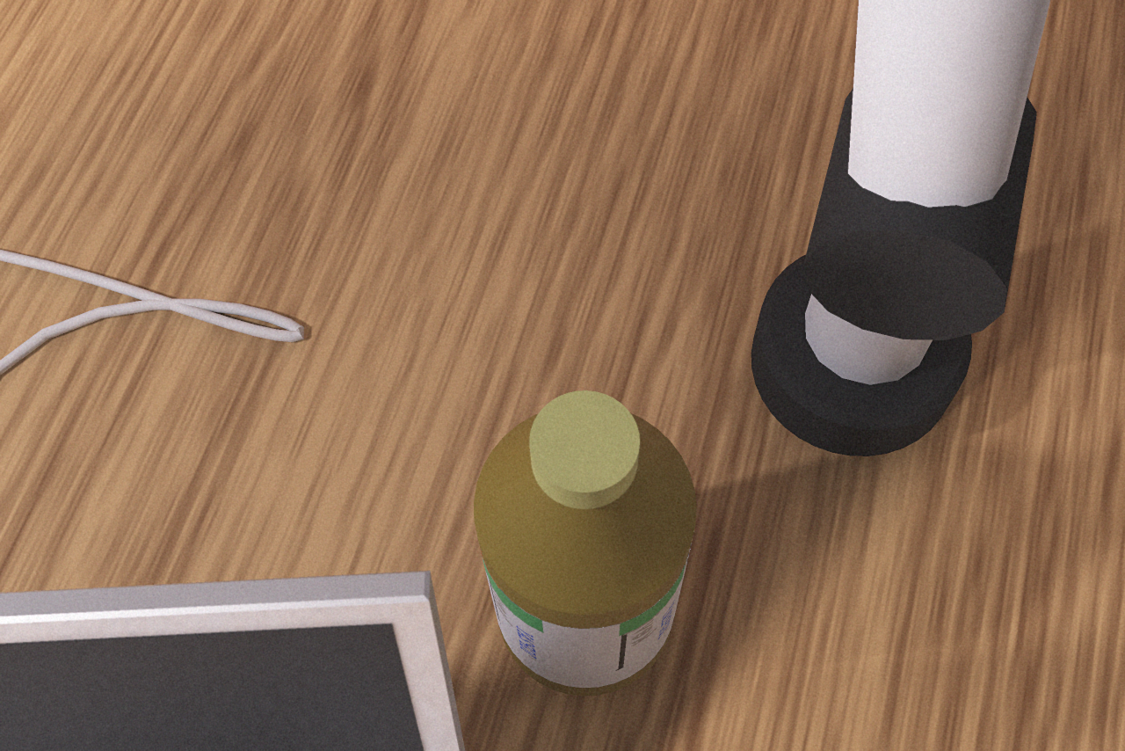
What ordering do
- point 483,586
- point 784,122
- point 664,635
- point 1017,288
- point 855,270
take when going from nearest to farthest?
point 855,270, point 664,635, point 483,586, point 1017,288, point 784,122

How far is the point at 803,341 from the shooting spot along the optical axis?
500mm

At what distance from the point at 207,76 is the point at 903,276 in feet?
1.206

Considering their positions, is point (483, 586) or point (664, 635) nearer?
point (664, 635)

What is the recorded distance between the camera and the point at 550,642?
0.409 m

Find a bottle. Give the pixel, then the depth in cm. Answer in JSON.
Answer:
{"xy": [584, 542], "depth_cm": 35.7}

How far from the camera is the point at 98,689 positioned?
293 millimetres

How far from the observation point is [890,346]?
0.462 m

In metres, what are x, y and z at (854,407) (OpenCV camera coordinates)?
(0.114, 0.012, 0.487)

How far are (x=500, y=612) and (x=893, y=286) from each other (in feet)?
0.560

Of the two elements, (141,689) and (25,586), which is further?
(25,586)

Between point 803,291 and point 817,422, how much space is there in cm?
5.5

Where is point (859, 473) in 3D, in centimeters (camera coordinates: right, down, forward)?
(12.1, 4.0, 51.3)

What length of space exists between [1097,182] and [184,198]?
0.418 meters

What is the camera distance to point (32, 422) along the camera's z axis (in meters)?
0.529

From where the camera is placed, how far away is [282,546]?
1.652ft

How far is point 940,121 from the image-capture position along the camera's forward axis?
13.67 inches

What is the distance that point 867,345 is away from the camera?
1.526ft
